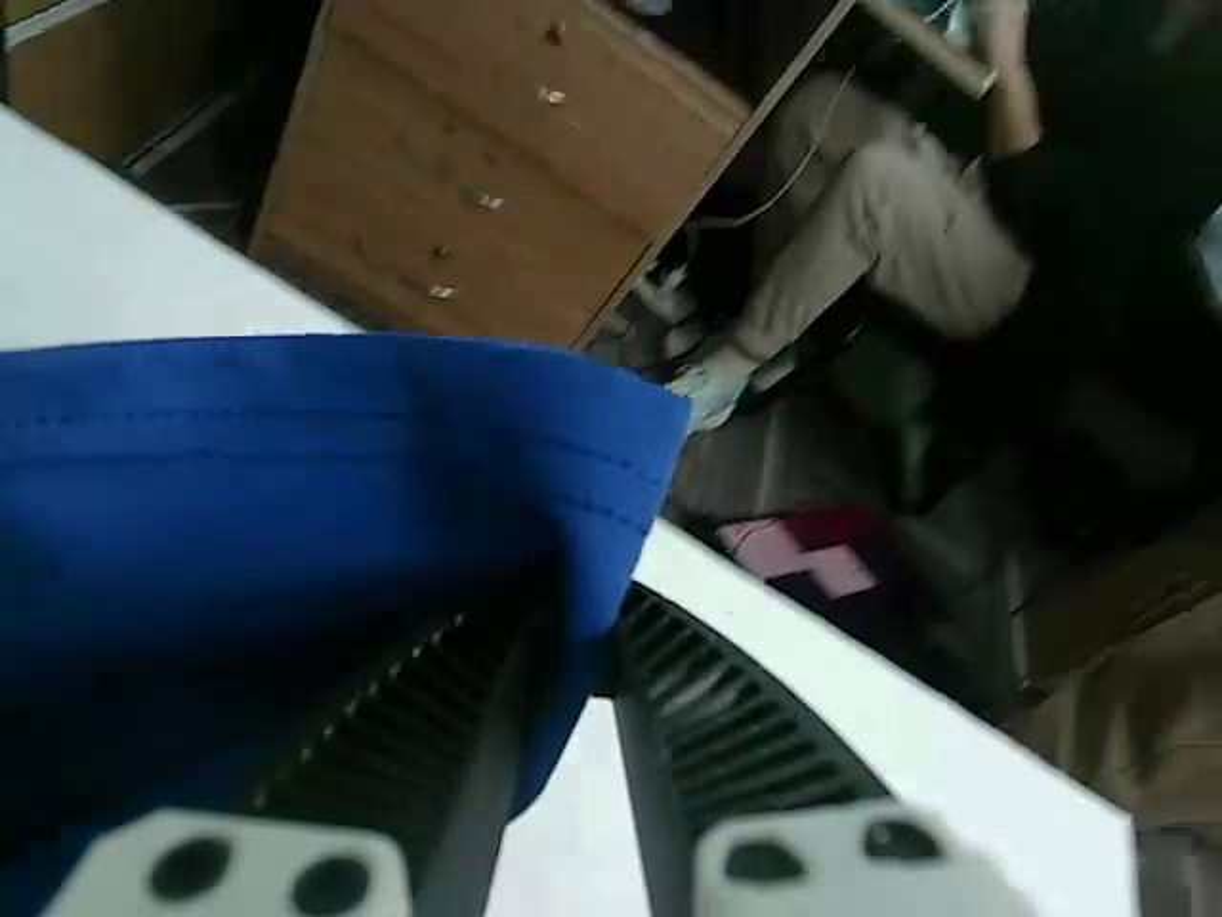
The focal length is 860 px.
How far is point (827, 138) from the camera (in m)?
1.60
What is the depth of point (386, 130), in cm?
130.3
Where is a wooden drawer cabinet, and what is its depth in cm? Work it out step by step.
Location: (495, 155)
Endpoints: (295, 101), (681, 223)
Size in pixels = √((681 − 295)² + (223 − 101)²) = 405 px
True size ≈ 60.8 cm
Distance = focal length × true size / size in pixels = 860 × 60.8 / 405 = 129.1 cm
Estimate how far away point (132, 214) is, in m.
0.41
